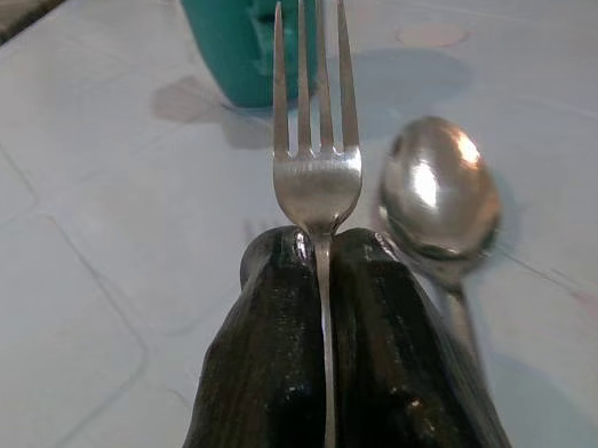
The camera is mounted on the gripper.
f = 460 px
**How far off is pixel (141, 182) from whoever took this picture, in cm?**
Around 19.2 centimeters.

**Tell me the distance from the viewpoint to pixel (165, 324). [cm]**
Around 13.3 centimeters.

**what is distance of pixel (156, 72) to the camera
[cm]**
Around 29.0 centimeters.

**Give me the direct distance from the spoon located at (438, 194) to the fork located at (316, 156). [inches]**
Around 1.6 inches.

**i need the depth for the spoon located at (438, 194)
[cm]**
Around 13.8 centimeters.

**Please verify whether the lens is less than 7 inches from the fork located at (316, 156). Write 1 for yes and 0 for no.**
1

